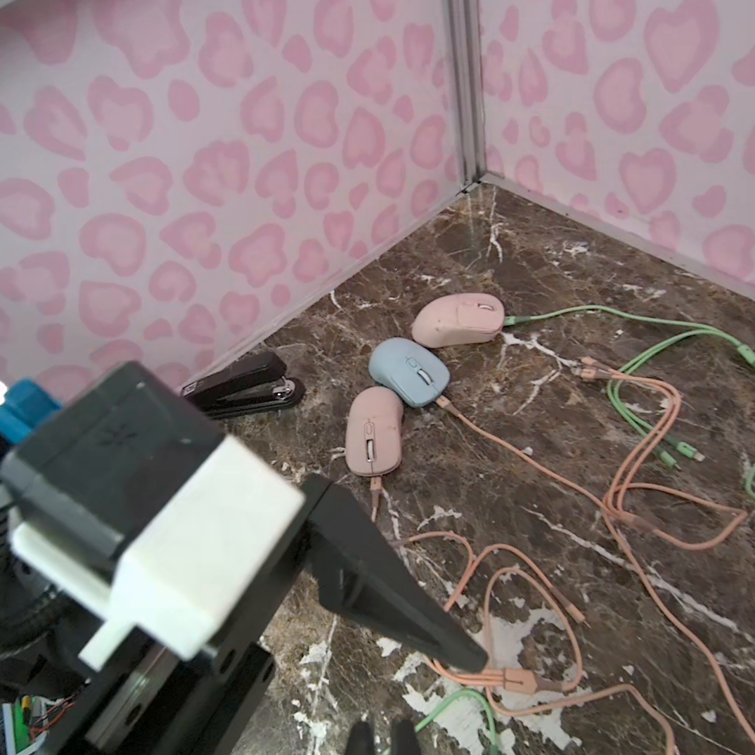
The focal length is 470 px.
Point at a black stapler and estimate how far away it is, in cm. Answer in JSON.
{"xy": [252, 388], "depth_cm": 56.4}
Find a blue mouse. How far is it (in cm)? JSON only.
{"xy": [406, 367], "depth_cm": 52.5}
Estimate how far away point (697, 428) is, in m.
0.438
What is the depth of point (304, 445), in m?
0.543
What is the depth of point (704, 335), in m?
0.490
